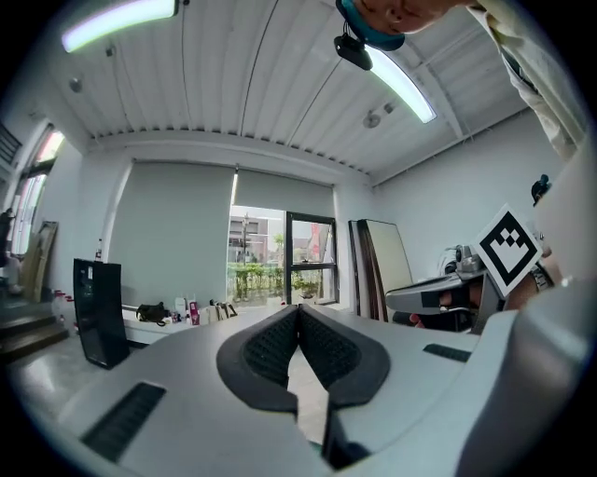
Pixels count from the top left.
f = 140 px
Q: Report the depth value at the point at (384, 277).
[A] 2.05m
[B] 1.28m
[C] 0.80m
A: [A] 2.05m
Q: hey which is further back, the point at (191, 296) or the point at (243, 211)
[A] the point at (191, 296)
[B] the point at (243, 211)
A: [B] the point at (243, 211)
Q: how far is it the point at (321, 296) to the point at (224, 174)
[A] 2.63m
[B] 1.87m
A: [A] 2.63m
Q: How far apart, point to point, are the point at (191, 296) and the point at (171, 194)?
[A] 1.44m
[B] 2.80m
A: [A] 1.44m
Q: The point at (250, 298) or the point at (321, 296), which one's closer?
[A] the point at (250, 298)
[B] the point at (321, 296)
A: [A] the point at (250, 298)
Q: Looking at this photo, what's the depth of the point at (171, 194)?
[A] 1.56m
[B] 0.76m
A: [A] 1.56m
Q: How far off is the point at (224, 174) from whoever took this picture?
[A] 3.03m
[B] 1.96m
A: [B] 1.96m
